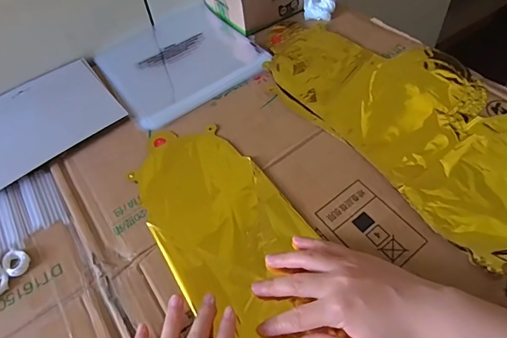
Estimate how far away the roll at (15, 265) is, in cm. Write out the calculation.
Opposite edges: (1, 263), (30, 263)
True size ~ 2.9 cm
Apparent size = 30 - 1 = 29 px
Focal length ~ 390 px
Depth = focal length * true size / apparent size = 390 * 2.9 / 29 = 39.0 cm
